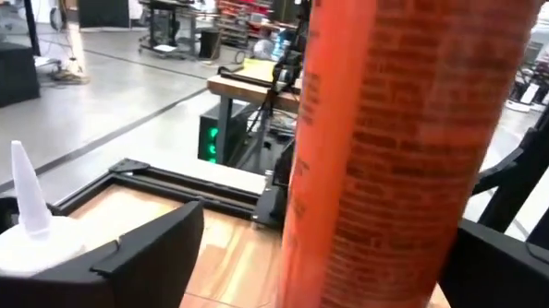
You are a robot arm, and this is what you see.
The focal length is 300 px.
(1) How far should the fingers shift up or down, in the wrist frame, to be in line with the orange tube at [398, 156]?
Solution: 4 centimetres up
